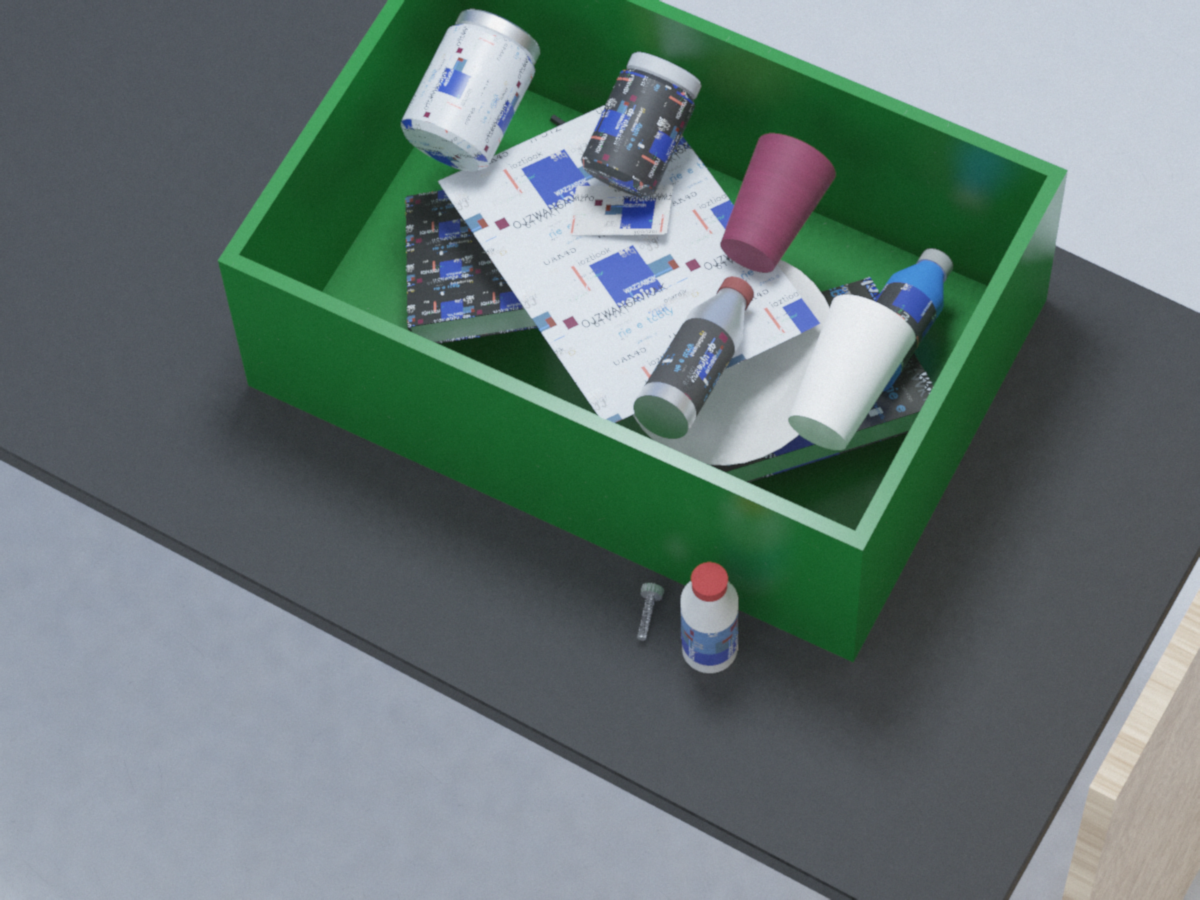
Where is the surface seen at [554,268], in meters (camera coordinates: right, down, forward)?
(-0.039, -0.156, 3.086)

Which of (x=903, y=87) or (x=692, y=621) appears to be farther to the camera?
(x=903, y=87)

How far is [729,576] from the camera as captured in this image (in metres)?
3.044

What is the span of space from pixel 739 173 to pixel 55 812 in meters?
1.068

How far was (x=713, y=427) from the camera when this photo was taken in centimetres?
307.8

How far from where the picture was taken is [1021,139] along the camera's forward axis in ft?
13.535

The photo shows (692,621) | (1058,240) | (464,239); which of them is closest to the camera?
(692,621)

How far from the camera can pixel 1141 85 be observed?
4155 mm

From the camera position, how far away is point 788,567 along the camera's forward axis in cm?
297.0

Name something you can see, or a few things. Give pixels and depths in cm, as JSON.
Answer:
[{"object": "cup", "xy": [848, 370], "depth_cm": 297.4}]

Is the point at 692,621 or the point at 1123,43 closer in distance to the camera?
the point at 692,621

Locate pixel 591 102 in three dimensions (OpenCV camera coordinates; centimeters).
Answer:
(-0.8, -32.0, 330.3)

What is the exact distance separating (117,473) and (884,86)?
1324 mm

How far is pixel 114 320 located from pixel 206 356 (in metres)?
0.094

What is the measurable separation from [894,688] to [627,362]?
359mm

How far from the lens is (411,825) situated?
3758 mm

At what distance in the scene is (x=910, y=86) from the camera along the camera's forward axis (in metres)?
4.163

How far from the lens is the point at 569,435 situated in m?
2.963
